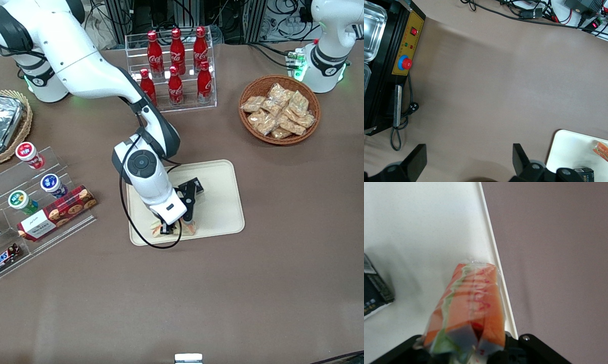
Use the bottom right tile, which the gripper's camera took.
The z-distance from the camera to pixel column 524, row 285 is 0.210 metres.
The 3D distance between pixel column 375, row 273 and pixel column 524, row 285 comes to 0.191 metres.
The estimated depth of pixel column 420, row 196 from the camera is 0.191 metres.
The distance between the lens and pixel column 375, row 273 is 0.178 metres.
Pixel column 570, row 229 is at a depth of 0.223 metres.
The Euclidean distance from pixel column 420, row 196 to pixel column 378, row 354 measures 0.207 metres.
The estimated depth of pixel column 522, row 236 from the camera is 0.211 metres.
As the crow flies, pixel column 522, row 236 to pixel column 570, row 229 is 0.079 metres.
